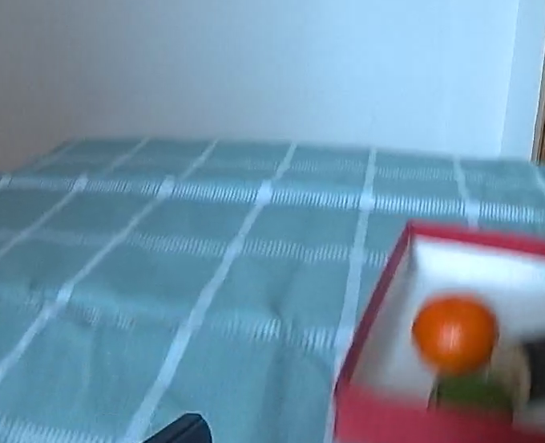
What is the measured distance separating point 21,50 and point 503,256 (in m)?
0.736

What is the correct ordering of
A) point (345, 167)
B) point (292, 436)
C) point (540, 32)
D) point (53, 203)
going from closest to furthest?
point (292, 436)
point (53, 203)
point (345, 167)
point (540, 32)

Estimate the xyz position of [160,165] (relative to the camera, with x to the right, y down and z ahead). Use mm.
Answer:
(-114, -57, 601)

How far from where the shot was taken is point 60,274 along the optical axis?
382 millimetres

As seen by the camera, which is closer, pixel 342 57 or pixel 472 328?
pixel 472 328

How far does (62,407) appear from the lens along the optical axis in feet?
0.863

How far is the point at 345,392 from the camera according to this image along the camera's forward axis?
223 mm

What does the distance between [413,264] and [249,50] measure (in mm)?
542

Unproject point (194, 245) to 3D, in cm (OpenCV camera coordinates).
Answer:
(-5.6, 1.6, 42.5)

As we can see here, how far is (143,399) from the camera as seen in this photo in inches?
10.64

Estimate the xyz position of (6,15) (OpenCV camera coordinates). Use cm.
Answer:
(-40.0, -30.1, 78.1)

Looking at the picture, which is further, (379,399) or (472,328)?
(472,328)

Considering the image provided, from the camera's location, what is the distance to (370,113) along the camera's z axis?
872mm

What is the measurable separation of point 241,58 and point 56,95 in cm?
27.8

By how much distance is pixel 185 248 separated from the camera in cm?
42.2

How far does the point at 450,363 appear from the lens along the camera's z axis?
261 millimetres

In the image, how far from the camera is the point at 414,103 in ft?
2.855

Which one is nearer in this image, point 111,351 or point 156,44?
point 111,351

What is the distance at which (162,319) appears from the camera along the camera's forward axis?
1.099 feet

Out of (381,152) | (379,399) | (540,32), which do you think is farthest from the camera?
(540,32)

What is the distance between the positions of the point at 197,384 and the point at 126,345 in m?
0.053

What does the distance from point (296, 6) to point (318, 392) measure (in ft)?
2.173

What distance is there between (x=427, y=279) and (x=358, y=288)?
46 millimetres
